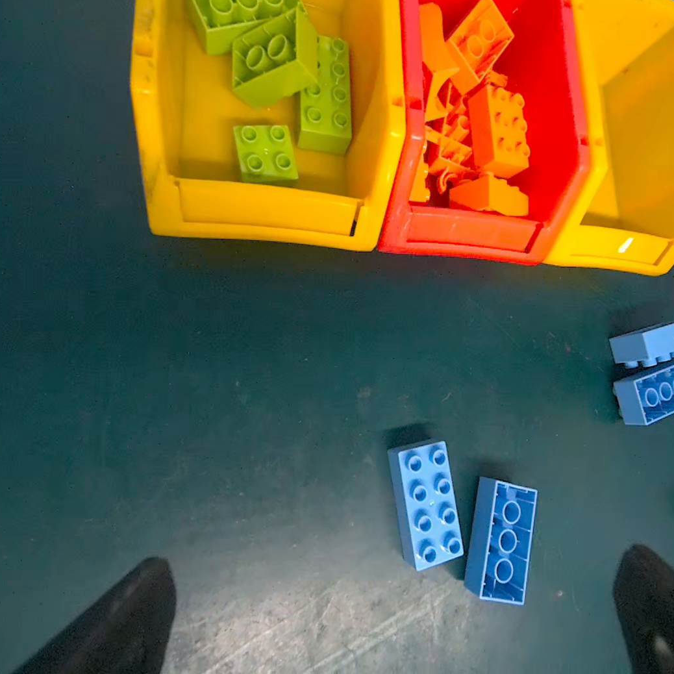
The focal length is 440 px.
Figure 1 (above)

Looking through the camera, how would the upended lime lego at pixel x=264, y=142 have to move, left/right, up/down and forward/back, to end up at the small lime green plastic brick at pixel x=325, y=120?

3.4cm right, then 1.6cm up, then 1.1cm forward.

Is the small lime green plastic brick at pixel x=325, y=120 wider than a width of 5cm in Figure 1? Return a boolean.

False

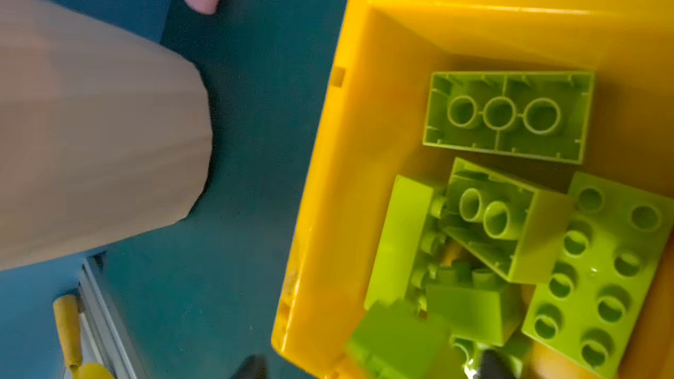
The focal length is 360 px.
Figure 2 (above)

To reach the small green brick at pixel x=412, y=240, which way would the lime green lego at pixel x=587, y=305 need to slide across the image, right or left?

Left.

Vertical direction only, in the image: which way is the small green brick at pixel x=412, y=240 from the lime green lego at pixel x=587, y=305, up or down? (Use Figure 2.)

Up.

